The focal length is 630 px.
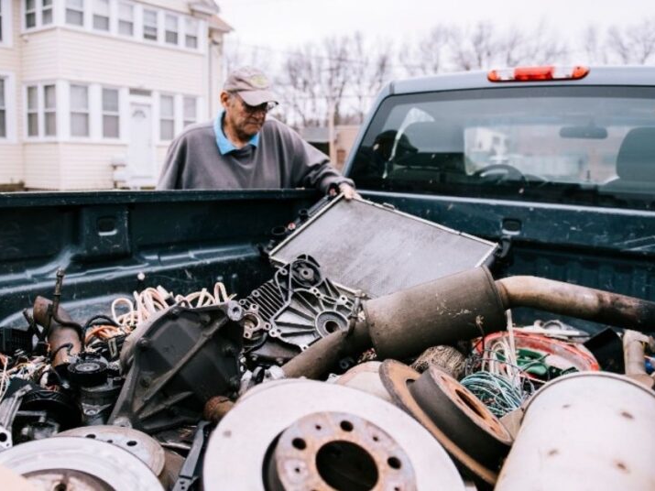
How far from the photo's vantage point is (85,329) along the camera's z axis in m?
2.37

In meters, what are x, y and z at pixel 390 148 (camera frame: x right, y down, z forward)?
(0.37, -0.56, 3.71)

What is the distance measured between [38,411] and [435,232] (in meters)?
1.94

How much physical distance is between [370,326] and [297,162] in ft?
7.89

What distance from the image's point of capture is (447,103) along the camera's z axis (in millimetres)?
3516

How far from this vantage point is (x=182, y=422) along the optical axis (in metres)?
1.85

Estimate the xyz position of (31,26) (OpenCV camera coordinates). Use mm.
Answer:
(-8162, -6051, 17188)

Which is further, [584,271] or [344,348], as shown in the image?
[584,271]

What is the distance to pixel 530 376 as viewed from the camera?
96.3 inches

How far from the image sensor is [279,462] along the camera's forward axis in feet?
4.13

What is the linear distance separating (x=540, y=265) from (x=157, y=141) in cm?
1777

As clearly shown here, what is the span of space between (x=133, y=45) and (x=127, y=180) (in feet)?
13.2

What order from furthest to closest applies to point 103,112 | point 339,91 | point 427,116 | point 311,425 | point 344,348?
point 339,91, point 103,112, point 427,116, point 344,348, point 311,425

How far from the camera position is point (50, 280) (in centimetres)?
246

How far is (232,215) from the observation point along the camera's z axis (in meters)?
3.17

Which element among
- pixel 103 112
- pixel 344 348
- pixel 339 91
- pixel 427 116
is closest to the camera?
pixel 344 348

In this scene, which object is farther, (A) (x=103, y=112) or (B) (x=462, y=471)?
(A) (x=103, y=112)

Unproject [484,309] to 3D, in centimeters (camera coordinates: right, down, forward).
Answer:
(53, 22, 219)

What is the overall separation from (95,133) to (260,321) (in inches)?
672

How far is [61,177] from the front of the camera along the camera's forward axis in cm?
1711

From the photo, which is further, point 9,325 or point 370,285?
point 370,285

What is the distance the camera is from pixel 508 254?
3.05 metres

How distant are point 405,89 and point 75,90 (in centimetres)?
1600
